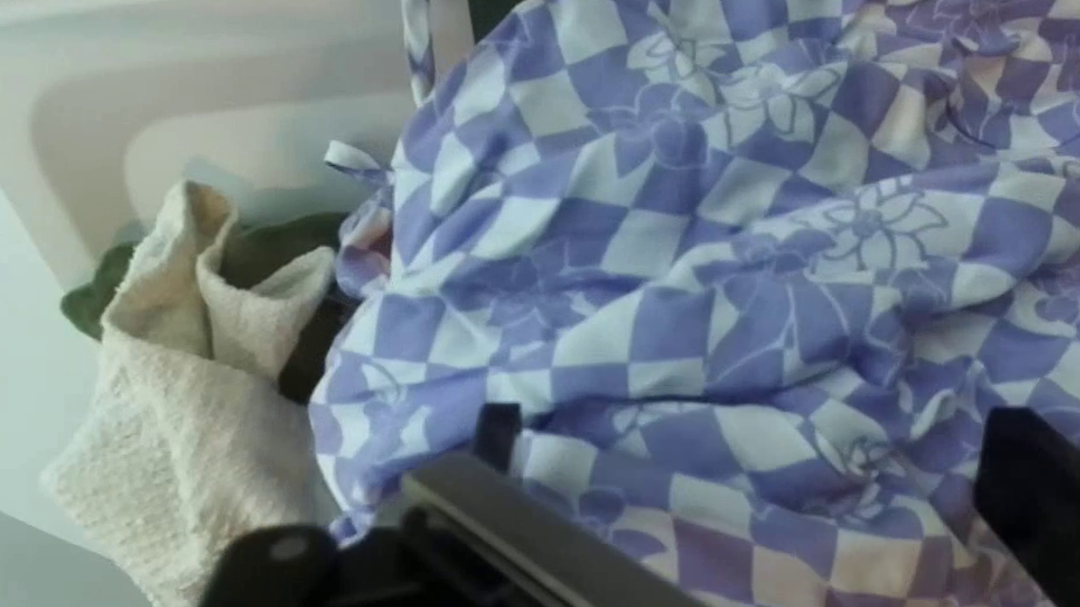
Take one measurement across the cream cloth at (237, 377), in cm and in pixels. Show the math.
Real size ≈ 11.7 cm
Edges: (134, 582), (298, 256)
Size in pixels = √((298 − 134)² + (582 − 256)²) = 365 px
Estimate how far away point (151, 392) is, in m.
0.245
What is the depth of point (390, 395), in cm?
18.1
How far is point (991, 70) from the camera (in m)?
0.200
